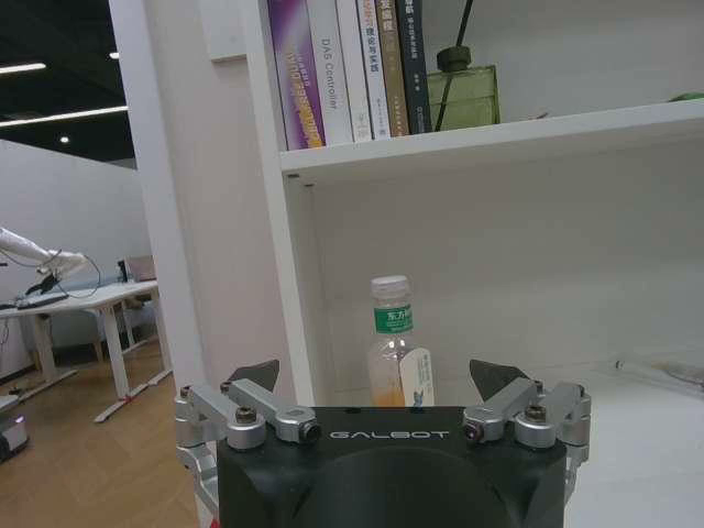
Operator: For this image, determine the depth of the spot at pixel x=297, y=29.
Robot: ~46.7 centimeters.
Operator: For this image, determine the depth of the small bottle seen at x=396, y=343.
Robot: ~46.0 centimeters.
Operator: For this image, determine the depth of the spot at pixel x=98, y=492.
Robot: ~187.5 centimeters.
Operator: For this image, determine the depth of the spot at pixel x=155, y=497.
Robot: ~178.3 centimeters.
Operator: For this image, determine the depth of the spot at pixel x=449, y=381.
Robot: ~68.6 centimeters.
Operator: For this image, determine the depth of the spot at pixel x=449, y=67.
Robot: ~52.7 centimeters.
